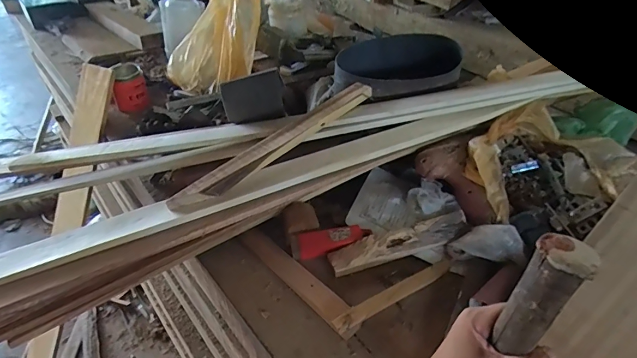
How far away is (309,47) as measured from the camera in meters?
0.970

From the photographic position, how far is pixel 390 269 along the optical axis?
0.557 m

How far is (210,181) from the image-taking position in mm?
553

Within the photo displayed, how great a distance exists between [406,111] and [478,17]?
0.655m

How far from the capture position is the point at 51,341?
1089 mm

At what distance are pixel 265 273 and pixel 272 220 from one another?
0.290 ft

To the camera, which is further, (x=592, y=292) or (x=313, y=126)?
(x=313, y=126)

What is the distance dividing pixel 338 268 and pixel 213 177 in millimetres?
217

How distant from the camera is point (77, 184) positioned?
0.649 m

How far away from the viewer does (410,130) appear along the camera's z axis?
652mm

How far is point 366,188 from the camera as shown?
636 mm

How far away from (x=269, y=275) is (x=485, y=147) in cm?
38.3

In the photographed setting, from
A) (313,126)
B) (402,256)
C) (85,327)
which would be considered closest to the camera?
(402,256)

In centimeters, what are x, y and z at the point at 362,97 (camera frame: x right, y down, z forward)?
(7.8, -14.5, 69.4)

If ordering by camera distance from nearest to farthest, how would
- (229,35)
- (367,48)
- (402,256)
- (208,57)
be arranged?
1. (402,256)
2. (367,48)
3. (229,35)
4. (208,57)

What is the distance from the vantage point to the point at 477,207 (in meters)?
0.580

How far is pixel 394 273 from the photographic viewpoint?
54.9 cm

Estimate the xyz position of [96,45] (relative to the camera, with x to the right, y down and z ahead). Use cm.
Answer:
(-66.5, -39.9, 117.1)

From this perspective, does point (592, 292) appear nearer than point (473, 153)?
Yes

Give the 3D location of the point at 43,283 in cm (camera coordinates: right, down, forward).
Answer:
(-32.6, 12.4, 46.3)

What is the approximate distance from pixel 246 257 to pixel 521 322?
1.280ft

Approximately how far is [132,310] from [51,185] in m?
0.700

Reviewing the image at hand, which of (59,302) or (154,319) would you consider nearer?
(59,302)
